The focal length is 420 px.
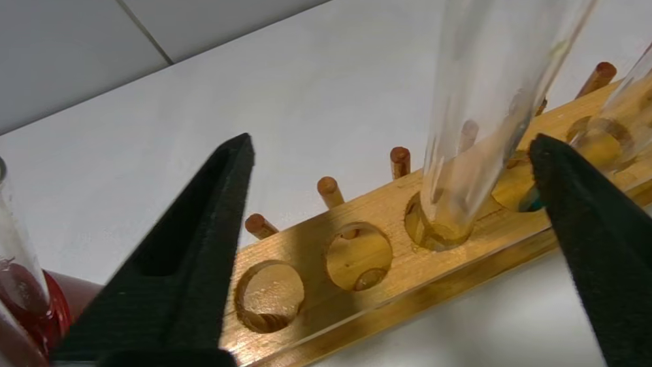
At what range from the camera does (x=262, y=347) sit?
0.130m

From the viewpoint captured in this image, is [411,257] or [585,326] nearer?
[411,257]

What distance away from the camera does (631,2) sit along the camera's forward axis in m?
0.251

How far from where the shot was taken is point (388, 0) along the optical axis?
0.288 meters

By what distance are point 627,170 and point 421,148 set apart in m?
0.117

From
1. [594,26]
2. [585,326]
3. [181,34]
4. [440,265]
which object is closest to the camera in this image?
[440,265]

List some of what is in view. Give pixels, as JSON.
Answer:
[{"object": "yellow tube", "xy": [500, 85]}]

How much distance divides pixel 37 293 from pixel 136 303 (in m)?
0.094

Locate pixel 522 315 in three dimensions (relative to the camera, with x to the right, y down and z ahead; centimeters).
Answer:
(9.5, 6.4, 20.0)

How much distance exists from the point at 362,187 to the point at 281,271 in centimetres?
11.0

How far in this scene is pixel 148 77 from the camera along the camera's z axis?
0.988 feet

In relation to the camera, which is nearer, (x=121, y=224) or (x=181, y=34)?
(x=121, y=224)

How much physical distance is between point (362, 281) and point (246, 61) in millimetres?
205

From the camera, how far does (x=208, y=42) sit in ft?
0.981

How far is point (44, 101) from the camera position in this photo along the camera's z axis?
29.7 cm

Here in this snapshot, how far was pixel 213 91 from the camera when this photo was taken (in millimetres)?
286

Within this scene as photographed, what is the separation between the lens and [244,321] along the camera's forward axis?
134 millimetres

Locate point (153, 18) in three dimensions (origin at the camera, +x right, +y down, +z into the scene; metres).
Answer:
(-0.108, -0.104, 0.269)
